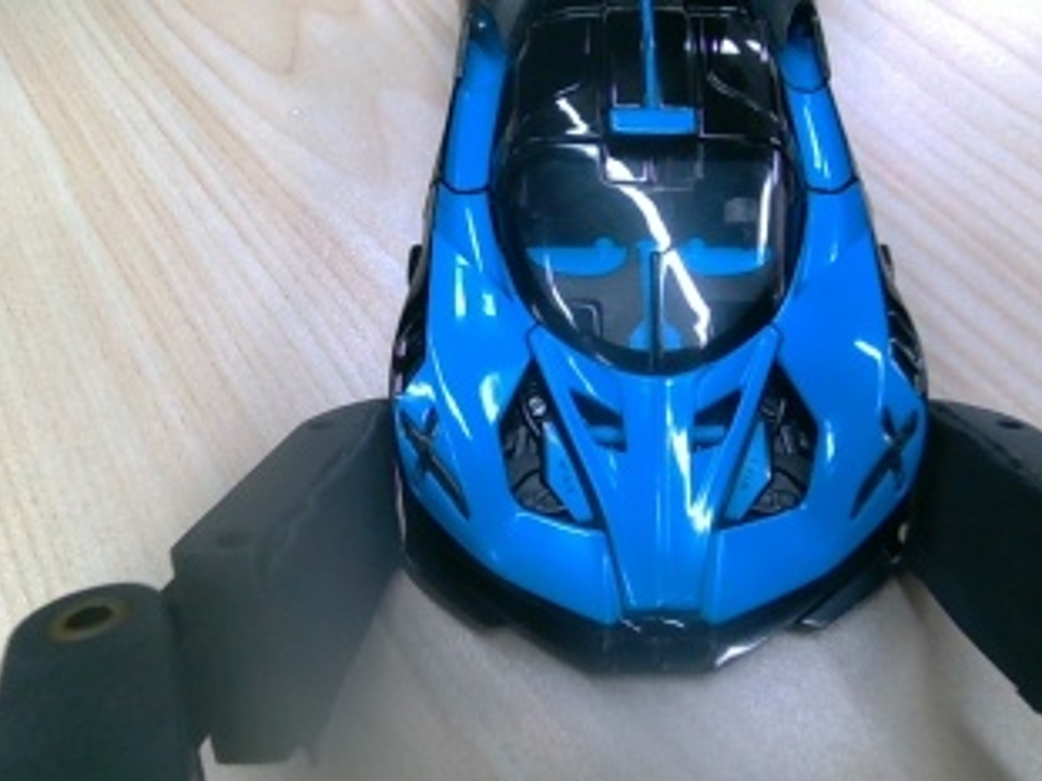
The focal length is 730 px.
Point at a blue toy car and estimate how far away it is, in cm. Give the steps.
Position in the image: (658, 360)
Edges: (397, 335), (916, 335)
Apparent span = 916 − 397 = 519 px
Real span ≈ 6.1 cm
Depth = focal length × real span ÷ apparent span = 730 × 6.1 ÷ 519 = 8.6 cm
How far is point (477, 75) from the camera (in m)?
0.093
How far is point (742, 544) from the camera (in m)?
0.075
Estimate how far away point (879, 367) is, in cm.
8.1
